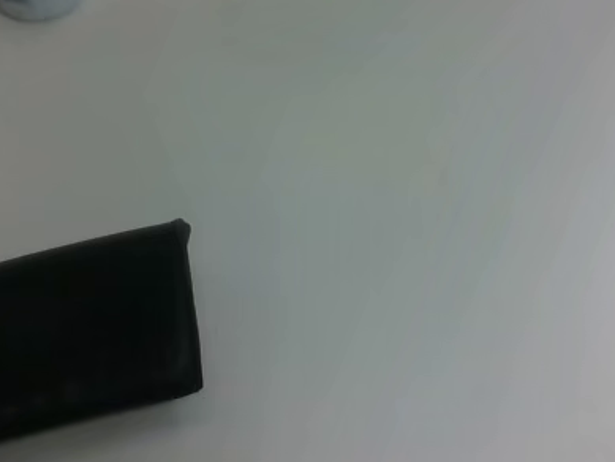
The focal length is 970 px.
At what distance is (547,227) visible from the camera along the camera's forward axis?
0.444 metres

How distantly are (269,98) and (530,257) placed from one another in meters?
0.152

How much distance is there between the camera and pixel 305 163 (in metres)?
0.465

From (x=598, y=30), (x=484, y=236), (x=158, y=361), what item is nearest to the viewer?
(x=158, y=361)

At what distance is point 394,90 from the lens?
1.602 ft

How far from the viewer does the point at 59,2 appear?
1.665 feet

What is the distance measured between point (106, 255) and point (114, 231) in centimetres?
3.7

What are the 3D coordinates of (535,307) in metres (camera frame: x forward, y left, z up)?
(0.423, -0.099, -0.033)

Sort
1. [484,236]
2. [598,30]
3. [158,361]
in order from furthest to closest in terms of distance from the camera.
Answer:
[598,30] > [484,236] > [158,361]

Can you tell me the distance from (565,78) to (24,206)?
0.897ft

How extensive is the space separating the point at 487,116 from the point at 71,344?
227 mm

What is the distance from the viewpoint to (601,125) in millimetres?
475

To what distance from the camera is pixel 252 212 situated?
1.479 ft

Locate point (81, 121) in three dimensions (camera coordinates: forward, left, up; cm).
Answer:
(48.0, 11.1, 5.4)

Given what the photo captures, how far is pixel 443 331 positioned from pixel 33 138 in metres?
0.218

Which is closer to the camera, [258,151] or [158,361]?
[158,361]

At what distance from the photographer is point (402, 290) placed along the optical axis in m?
0.428

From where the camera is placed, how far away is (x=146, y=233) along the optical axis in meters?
0.418

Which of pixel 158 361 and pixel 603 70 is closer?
pixel 158 361

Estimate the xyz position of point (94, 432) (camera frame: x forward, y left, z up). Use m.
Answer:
(0.396, 0.085, -0.080)

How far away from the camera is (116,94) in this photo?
1.604ft

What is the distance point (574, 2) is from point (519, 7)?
0.100 ft

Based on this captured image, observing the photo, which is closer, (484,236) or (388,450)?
(388,450)
